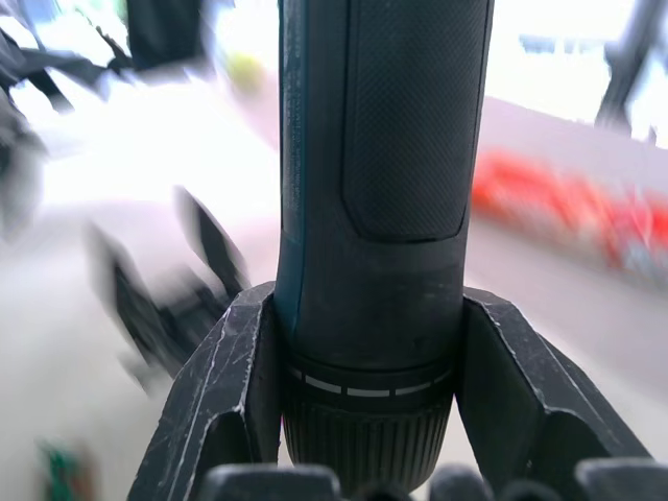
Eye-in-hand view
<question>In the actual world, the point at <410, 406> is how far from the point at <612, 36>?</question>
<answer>953 mm</answer>
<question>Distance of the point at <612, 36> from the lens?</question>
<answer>759 mm</answer>
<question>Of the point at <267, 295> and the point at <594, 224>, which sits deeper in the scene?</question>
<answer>the point at <594, 224></answer>
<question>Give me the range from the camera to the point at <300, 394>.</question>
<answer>78 mm</answer>
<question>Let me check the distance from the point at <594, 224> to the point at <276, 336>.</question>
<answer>355 mm</answer>
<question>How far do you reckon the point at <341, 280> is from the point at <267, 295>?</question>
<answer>21 mm</answer>
